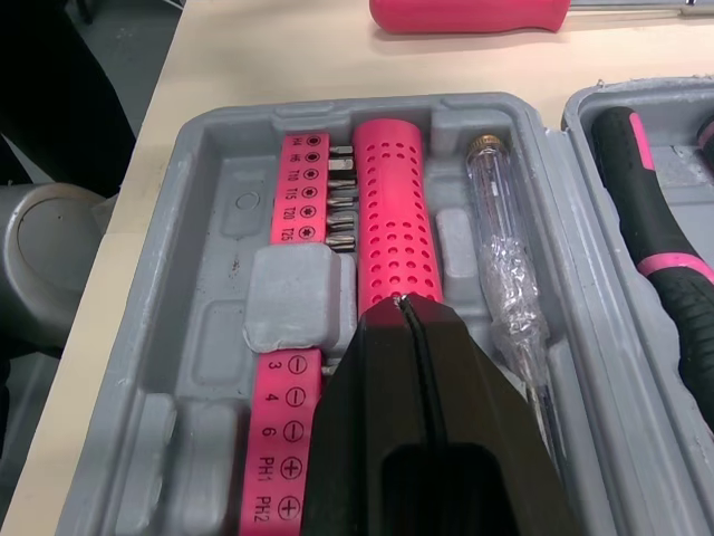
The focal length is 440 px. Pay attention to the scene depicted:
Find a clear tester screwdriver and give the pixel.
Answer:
(509, 290)

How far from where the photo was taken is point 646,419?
3.68 inches

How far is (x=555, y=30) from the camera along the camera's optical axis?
19.3 centimetres

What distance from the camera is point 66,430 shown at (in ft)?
0.39

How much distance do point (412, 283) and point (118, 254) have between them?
0.330 ft

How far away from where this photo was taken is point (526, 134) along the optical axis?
137 mm

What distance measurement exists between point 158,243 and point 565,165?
122mm

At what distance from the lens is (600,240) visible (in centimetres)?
11.8

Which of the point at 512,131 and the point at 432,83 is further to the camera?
the point at 432,83

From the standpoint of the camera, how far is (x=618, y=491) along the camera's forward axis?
0.285 ft

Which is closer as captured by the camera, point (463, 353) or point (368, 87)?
point (463, 353)

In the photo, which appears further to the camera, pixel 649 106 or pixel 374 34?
pixel 374 34

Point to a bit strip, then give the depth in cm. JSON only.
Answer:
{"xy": [295, 223], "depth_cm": 12.9}

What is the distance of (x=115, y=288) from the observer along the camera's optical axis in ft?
0.46

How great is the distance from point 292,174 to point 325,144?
0.053ft

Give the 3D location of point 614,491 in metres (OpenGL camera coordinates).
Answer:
(0.051, -0.044, -0.087)

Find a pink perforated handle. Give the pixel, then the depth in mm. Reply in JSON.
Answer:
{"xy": [397, 212], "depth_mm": 125}

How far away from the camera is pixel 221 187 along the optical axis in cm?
15.0

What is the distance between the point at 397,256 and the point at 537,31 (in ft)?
0.48

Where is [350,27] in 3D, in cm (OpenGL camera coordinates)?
(-0.4, 11.5, -20.5)
